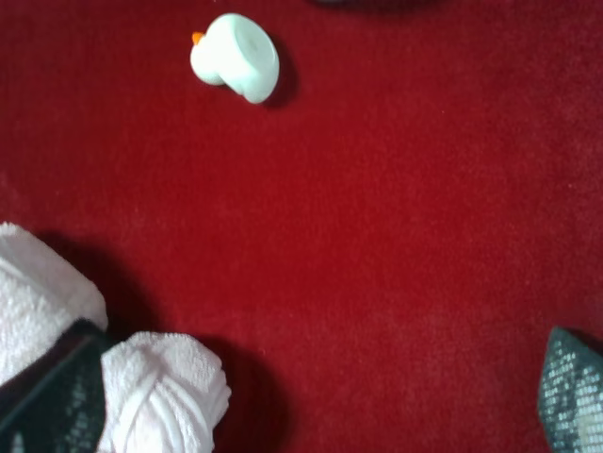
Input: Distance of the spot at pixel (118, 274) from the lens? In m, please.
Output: It's roughly 0.365m from the lens.
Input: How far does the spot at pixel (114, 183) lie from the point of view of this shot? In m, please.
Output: Maybe 0.365m.
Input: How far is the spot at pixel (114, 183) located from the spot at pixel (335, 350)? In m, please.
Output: Best guess: 0.174m.
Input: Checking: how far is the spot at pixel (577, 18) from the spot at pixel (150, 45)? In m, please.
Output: I get 0.260m.
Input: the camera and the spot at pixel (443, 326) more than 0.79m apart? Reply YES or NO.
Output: NO
